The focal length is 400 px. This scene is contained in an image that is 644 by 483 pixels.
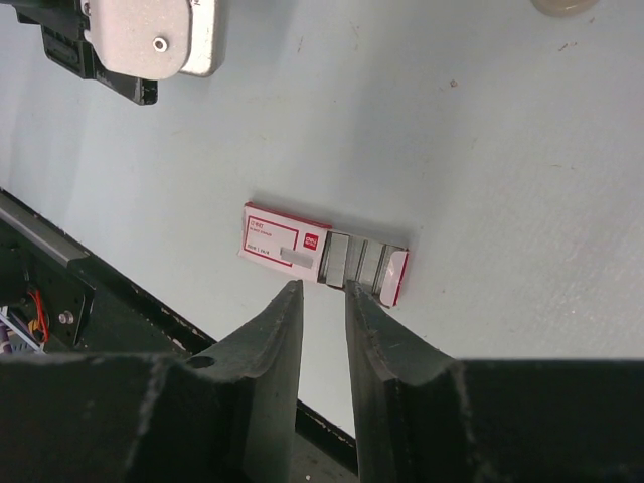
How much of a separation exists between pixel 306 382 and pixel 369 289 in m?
0.096

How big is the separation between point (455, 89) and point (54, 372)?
0.239 m

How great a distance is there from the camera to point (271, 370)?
0.069 meters

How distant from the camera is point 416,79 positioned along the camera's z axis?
235mm

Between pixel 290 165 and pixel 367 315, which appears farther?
pixel 290 165

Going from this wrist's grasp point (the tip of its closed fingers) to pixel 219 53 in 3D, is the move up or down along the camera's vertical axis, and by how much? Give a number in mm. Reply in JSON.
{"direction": "up", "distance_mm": 98}

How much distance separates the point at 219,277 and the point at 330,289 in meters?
0.097

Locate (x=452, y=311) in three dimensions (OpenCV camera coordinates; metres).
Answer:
(0.079, 0.042, 0.246)

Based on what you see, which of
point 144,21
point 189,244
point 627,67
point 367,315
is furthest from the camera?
point 189,244

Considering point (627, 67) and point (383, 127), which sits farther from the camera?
point (383, 127)

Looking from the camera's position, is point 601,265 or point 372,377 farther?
point 601,265

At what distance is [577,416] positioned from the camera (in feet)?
0.101

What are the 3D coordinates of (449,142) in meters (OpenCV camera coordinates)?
(0.073, -0.060, 0.232)

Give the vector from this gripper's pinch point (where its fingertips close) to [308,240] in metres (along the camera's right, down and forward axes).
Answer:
(-0.011, -0.019, 0.119)

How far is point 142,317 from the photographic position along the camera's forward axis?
35.6 centimetres

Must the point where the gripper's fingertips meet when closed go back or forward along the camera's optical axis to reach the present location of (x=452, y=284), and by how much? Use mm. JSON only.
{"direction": "forward", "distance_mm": 94}

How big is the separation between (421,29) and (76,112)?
311 mm

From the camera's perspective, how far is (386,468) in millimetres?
64

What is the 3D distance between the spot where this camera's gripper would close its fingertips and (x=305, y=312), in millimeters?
145

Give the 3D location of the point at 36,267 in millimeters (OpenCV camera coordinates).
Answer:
(-289, 23, 388)

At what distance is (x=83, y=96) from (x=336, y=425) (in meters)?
0.356

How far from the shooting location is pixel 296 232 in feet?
0.890

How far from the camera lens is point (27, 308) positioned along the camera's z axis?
0.402 m

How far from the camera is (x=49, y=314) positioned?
15.39 inches

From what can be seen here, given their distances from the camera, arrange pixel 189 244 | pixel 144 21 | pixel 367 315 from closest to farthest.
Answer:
pixel 367 315 < pixel 144 21 < pixel 189 244

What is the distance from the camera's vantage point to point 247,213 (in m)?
0.286

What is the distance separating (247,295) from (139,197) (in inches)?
5.20
